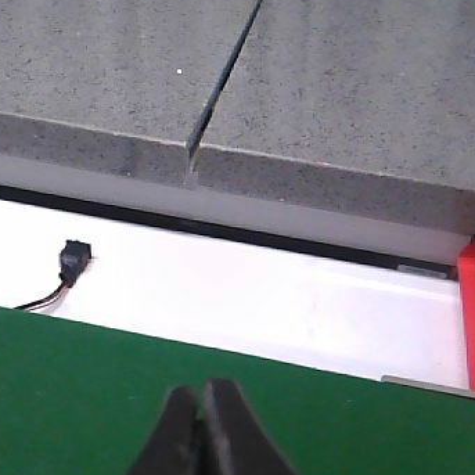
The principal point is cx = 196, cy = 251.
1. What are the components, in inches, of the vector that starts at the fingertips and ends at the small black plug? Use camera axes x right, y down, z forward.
(-3.8, -1.1, 16.4)
